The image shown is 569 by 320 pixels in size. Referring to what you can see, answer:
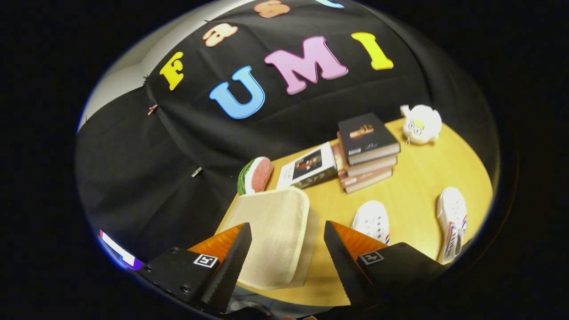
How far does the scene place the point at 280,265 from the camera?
18.3cm

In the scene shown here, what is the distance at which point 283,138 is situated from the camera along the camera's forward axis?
0.898 meters

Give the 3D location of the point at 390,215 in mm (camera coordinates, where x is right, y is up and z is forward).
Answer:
(265, -150, 293)

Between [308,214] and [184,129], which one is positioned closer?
[308,214]

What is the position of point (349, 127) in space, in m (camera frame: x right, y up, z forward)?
(0.259, 0.187, 0.563)

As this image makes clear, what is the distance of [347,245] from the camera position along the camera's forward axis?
9.1 centimetres

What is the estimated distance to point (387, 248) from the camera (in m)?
0.066

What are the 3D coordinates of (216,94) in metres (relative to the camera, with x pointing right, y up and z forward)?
(-0.456, 0.519, 0.739)

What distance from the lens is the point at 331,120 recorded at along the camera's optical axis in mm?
776

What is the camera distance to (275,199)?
0.323 metres

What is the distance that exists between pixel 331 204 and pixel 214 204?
0.972 m

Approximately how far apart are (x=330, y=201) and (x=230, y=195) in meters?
0.945

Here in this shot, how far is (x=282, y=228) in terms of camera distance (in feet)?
0.807

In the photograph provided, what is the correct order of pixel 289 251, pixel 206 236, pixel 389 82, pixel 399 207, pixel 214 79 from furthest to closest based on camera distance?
1. pixel 206 236
2. pixel 214 79
3. pixel 389 82
4. pixel 399 207
5. pixel 289 251

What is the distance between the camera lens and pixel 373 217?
27.2 centimetres

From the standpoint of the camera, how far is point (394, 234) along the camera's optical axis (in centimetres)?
24.3

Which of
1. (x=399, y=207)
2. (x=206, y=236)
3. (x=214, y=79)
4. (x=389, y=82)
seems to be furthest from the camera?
(x=206, y=236)

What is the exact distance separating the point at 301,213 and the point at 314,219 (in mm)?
111

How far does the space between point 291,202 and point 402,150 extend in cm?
48.9

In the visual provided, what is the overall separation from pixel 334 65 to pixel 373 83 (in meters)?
0.240

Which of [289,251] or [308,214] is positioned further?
[308,214]

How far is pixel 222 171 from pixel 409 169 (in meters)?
1.183
